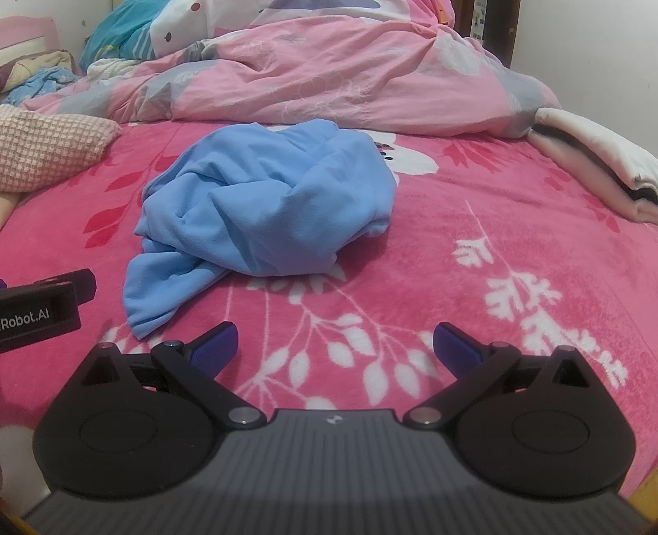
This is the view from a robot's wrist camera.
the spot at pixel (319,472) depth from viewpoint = 42mm
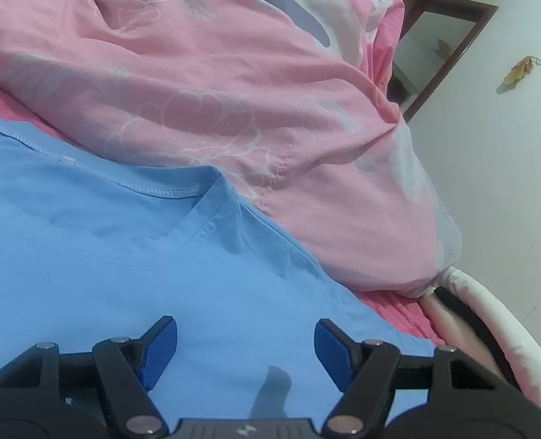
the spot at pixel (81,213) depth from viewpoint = 159mm
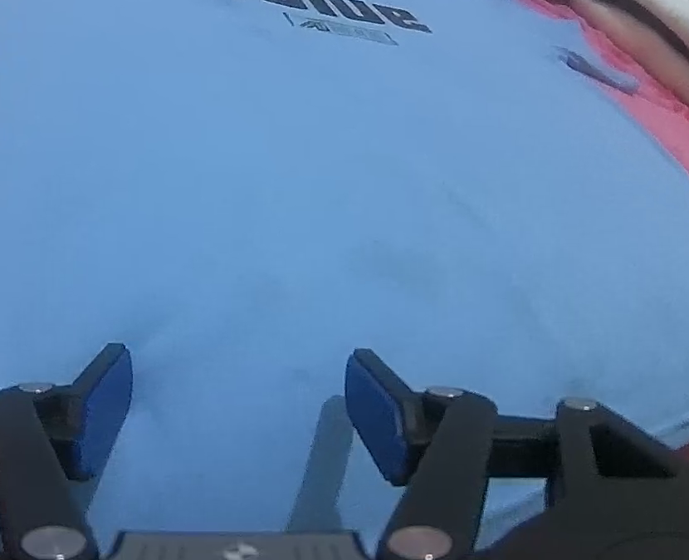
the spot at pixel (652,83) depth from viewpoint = 694mm
